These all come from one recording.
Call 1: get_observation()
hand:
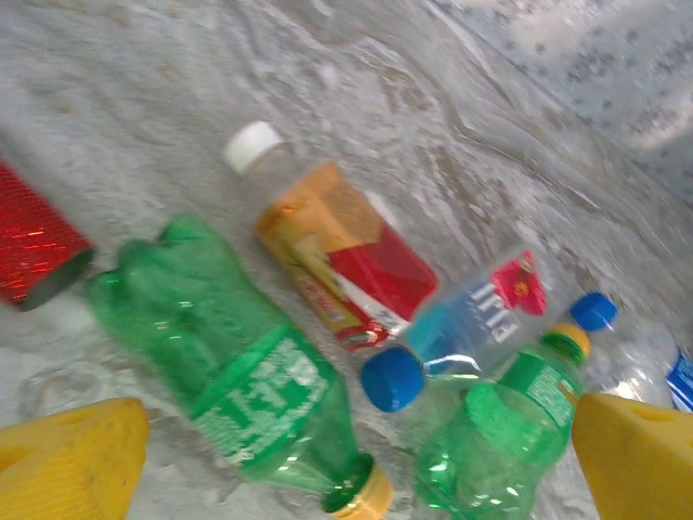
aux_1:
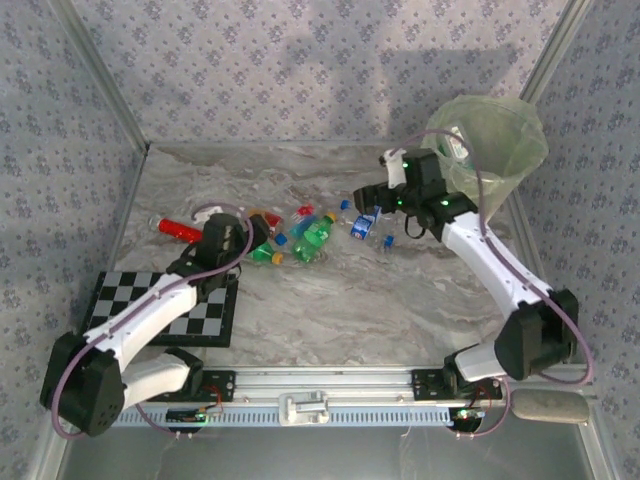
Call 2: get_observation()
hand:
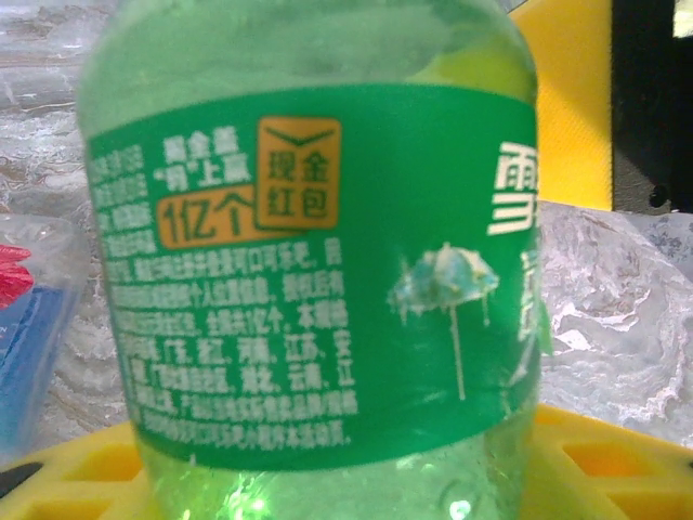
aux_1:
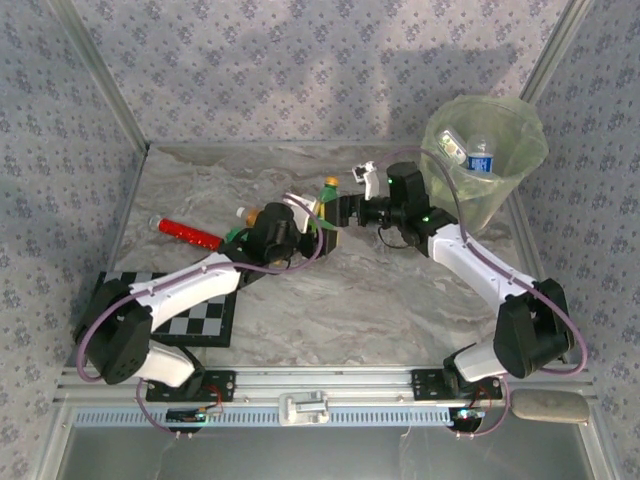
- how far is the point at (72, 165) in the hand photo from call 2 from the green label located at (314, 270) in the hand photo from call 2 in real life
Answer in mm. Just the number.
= 323
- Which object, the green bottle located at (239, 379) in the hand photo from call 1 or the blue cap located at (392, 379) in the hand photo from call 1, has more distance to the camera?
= blue cap
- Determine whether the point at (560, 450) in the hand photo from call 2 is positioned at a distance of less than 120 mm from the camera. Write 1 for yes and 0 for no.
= 1
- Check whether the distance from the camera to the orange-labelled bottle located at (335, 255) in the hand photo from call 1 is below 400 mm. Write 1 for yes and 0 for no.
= 1
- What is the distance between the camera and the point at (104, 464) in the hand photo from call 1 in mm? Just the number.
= 79
